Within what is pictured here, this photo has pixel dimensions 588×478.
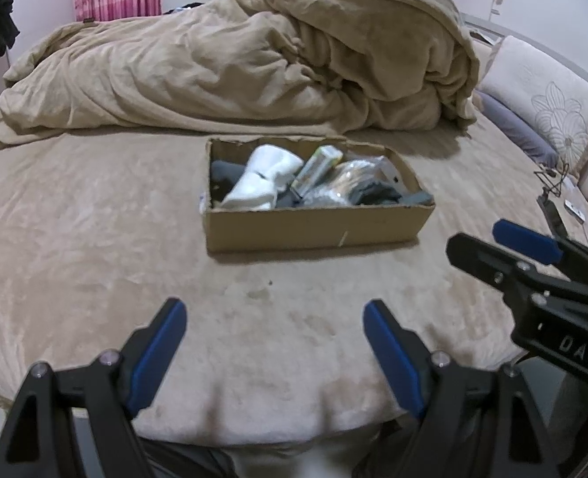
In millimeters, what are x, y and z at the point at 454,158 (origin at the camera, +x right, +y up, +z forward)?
(385, 186, 545)

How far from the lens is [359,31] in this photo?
0.331 m

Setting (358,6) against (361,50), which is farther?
(361,50)

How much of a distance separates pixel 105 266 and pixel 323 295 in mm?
233

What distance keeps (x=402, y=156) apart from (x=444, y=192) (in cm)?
11.2

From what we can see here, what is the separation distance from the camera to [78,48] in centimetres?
35.6

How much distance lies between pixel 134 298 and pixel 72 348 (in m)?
0.087

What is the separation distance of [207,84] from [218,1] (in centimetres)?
34.3

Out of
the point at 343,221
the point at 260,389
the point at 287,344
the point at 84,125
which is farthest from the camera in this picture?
the point at 84,125

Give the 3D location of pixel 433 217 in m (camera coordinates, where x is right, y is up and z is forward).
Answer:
(0.213, 0.031, 0.375)

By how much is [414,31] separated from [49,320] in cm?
61.8

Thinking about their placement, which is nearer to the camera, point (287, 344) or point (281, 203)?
point (287, 344)

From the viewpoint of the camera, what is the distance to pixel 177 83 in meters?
0.379

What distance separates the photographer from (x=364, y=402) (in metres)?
0.208

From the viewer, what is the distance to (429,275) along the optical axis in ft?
0.994

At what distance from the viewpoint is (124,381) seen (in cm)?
6.3

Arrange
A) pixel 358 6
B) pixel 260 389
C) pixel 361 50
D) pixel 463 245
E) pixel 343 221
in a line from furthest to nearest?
1. pixel 361 50
2. pixel 358 6
3. pixel 343 221
4. pixel 260 389
5. pixel 463 245

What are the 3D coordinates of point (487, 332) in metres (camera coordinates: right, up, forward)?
(0.243, -0.117, 0.262)

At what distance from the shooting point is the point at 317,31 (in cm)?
39.4

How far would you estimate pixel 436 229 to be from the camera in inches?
14.08

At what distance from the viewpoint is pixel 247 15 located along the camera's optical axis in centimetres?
46.2

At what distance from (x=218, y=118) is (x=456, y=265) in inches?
17.41

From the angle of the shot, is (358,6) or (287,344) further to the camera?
(358,6)
